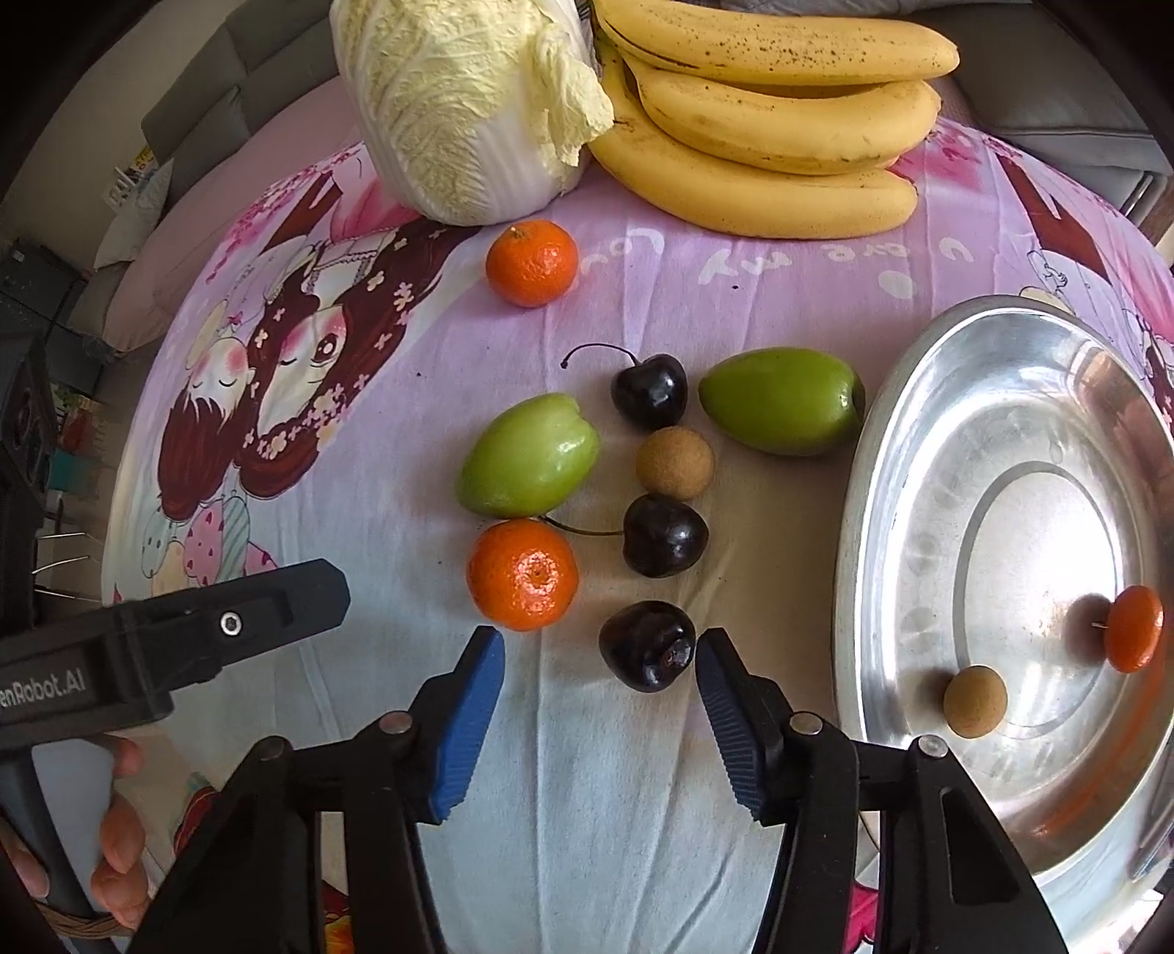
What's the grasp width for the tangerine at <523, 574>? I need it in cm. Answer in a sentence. To grasp the tangerine at <523, 574>, the gripper must open about 3.7 centimeters.
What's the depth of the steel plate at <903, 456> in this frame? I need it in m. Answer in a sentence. The distance from the camera to the steel plate at <903, 456> is 0.128 meters.
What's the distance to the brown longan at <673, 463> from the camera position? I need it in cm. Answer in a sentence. The z-distance from the camera to the brown longan at <673, 463> is 14.4 centimeters.
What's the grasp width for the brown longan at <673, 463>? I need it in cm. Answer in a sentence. To grasp the brown longan at <673, 463>, the gripper must open about 2.7 centimeters.
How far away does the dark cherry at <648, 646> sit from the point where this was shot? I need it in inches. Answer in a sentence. The distance between the lens and the dark cherry at <648, 646> is 5.2 inches.
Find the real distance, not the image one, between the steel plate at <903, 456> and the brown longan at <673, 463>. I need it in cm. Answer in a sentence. The Euclidean distance from the steel plate at <903, 456> to the brown longan at <673, 463> measures 8.2 centimeters.
